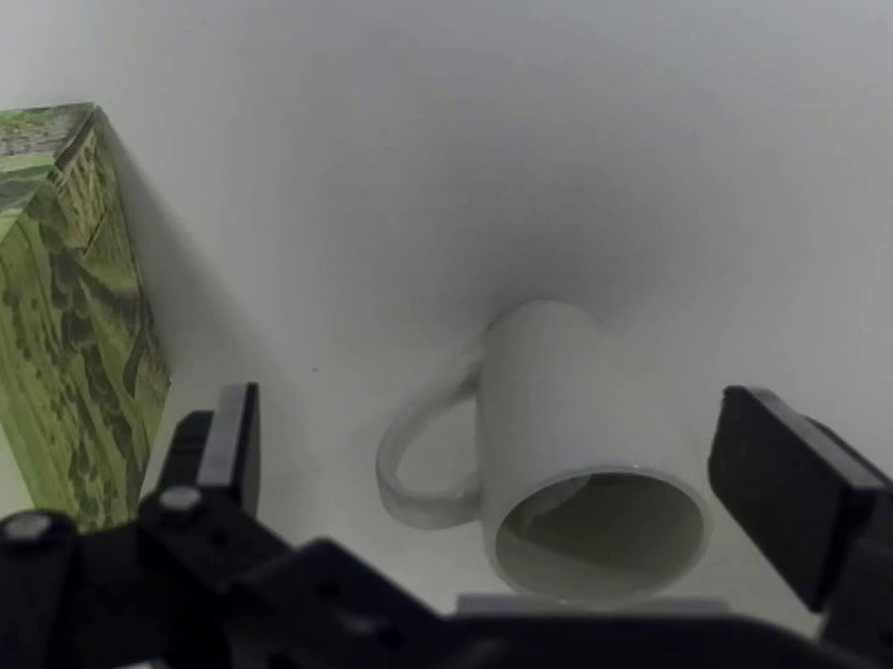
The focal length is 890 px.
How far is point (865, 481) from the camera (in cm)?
13.1
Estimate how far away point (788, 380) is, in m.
0.370
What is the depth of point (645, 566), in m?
0.290
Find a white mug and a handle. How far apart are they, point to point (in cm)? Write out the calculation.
White mug: at (582, 499), depth ≈ 31.3 cm
Handle: at (425, 508), depth ≈ 28.8 cm
Offset in the image plane ≈ 5.8 cm
Depth offset = 31.3 - 28.8 = 2.5 cm
Straight-line distance = sqrt(offset in the image plane^2 + depth offset^2) = sqrt(5.8^2 + 2.5^2) = 6.3 cm
